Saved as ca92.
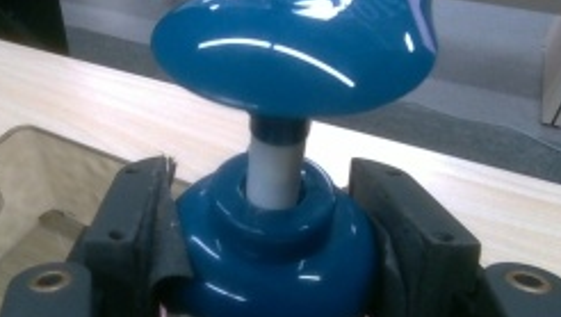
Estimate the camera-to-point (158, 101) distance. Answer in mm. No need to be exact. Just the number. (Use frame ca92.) 456
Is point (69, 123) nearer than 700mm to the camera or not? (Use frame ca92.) yep
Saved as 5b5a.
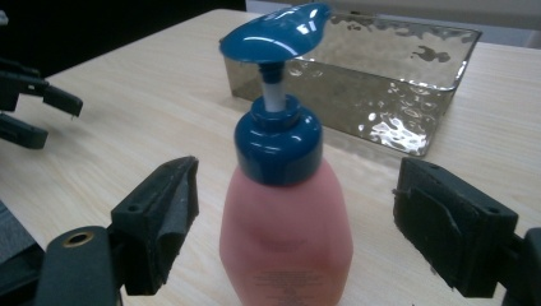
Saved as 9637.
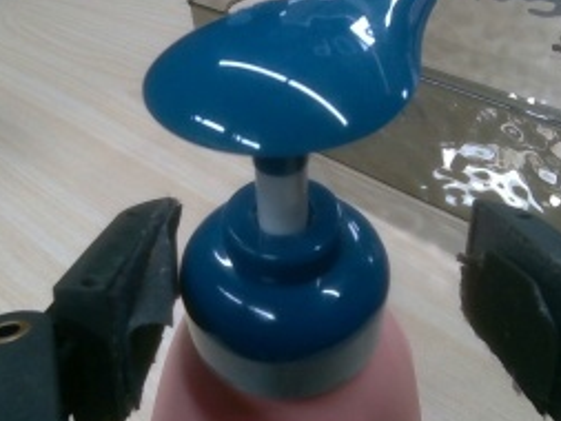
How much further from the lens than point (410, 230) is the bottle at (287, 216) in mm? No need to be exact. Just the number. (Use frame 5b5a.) 29
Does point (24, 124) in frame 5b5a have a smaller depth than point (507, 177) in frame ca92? yep
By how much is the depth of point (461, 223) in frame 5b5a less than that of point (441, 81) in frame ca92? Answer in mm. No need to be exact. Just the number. 1706
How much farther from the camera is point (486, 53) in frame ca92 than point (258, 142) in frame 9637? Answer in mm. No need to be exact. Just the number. 1859
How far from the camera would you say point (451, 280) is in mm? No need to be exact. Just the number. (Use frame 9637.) 241
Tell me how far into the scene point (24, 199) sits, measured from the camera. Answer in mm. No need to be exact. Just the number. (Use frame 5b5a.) 274
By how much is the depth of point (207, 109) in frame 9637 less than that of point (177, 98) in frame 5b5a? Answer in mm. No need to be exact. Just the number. 338
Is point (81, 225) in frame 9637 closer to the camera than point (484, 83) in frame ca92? yep
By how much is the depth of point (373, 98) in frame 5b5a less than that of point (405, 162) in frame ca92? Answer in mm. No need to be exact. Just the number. 142
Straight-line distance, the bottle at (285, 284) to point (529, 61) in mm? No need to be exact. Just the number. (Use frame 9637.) 335
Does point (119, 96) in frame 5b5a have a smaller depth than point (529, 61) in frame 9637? nope
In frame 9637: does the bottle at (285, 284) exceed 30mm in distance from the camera yep
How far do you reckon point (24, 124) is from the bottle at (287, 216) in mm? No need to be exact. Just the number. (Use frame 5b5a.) 290
